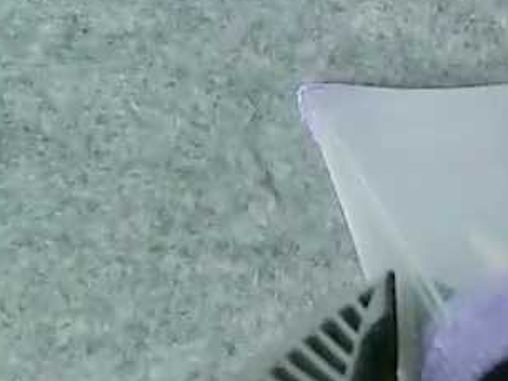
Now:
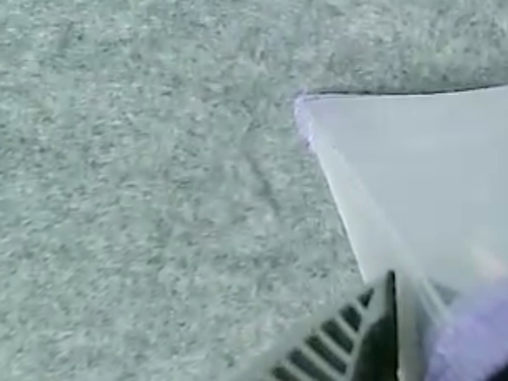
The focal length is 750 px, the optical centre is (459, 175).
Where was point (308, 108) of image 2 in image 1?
[312, 98]
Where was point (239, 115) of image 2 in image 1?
[242, 106]
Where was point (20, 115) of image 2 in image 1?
[24, 105]
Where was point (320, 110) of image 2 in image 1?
[324, 100]
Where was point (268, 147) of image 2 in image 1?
[271, 137]
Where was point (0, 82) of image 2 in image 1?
[5, 72]
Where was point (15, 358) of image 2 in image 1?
[13, 345]
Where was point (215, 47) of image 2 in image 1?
[219, 41]
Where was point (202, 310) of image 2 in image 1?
[203, 298]
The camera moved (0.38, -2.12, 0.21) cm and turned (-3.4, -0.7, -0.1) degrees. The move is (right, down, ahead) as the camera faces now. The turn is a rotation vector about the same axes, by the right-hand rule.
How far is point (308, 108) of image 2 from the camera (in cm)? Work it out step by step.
Same point in image 1: (312, 98)
Lens distortion: small
Without the rotation = (312, 98) rotated by (3.4, 0.7, 0.1) degrees = (321, 53)
Shift in y = 53 - 108 = -55 px
Pixels from centre = 53 - 175 = -122 px
Depth = (focal length * move down - pixels from centre * move ahead) / shift = (750 * (-2.12) - (-122) * 0.21) / (-55) = (-1590 - (-25.62)) / (-55) = -1564.38 / (-55) = 28.4 cm
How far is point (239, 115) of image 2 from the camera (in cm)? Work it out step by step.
Same point in image 1: (242, 106)
Lens distortion: small
Without the rotation = (242, 106) rotated by (3.4, 0.7, 0.1) degrees = (251, 61)
Shift in y = 61 - 115 = -54 px
Pixels from centre = 61 - 175 = -114 px
Depth = (focal length * move down - pixels from centre * move ahead) / shift = (750 * (-2.12) - (-114) * 0.21) / (-54) = (-1590 - (-23.94)) / (-54) = -1566.06 / (-54) = 29.0 cm
